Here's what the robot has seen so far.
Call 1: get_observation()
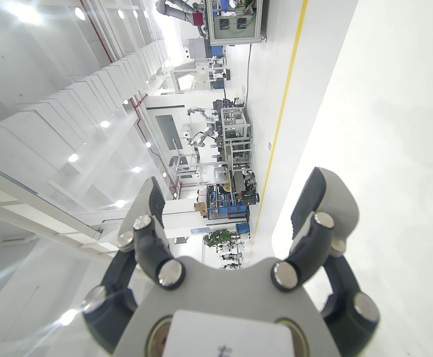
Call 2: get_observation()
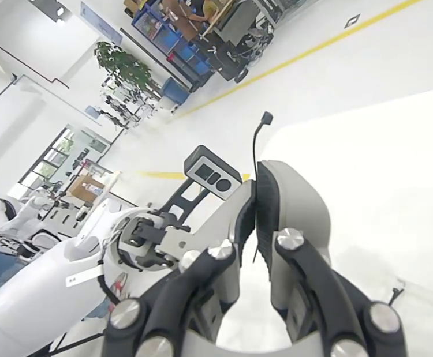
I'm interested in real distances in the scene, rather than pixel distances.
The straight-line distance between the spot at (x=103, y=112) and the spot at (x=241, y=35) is 4.17 metres.
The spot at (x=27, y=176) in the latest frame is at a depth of 6.24 metres.
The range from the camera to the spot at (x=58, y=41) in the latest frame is 6.41 metres.
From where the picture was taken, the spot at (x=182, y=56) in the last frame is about 5.03 metres away.
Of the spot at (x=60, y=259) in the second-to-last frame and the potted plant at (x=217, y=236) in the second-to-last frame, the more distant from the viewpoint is the potted plant at (x=217, y=236) in the second-to-last frame.
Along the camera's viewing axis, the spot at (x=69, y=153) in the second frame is 6.57 metres out.
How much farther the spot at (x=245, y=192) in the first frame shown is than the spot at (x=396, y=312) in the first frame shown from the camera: 4.16 metres.
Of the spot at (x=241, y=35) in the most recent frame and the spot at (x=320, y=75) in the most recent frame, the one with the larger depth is the spot at (x=241, y=35) in the most recent frame.
